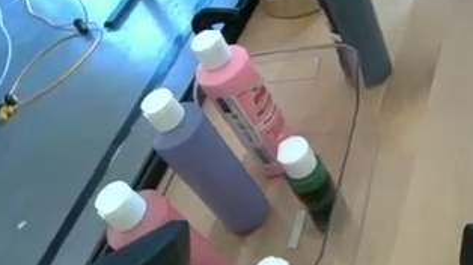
Measure the width of the small green bottle seen at (306,170) from the image. Give it in centimetres. Format: JSON
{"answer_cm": 3.2}
Looking at this photo, what's the depth of the pink paint bottle seen at (229,77), in centimetres? Format: JSON
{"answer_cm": 40.5}
Can you measure the pink paint bottle seen at (229,77) to the small green bottle seen at (306,170), in centimetres? Format: JSON
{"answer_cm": 10.2}
